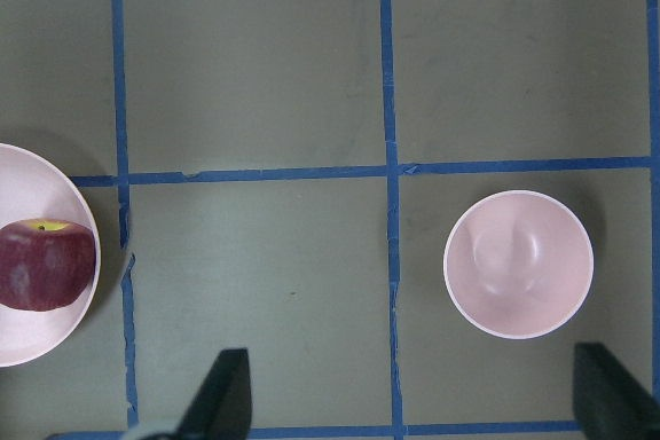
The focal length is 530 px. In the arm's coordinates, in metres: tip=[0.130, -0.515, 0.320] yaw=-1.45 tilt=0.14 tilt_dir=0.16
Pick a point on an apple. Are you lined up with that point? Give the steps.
Apple: at (47, 253)
Going straight down, the gripper lands at: (388, 244)
Error right in the image ~ -0.264 m
Error up in the image ~ 0.005 m
Image right, in the arm's axes = (cos(yaw), sin(yaw)) = (cos(-1.45), sin(-1.45)) = (0.121, -0.993)
Image up, in the arm's axes = (-sin(yaw), cos(yaw)) = (0.993, 0.121)
Move = error right * image right + error up * image up = -0.264 * (0.121, -0.993) + 0.005 * (0.993, 0.121) = (-0.027, 0.263) m
Target = tip + move = (0.130, -0.515) + (-0.027, 0.263) = (0.103, -0.252) m
Distance to move = sqrt((-0.027)**2 + 0.263**2) = 0.264 m
Lined up (within 0.02 m)? 0.264 >= 0.02, so no
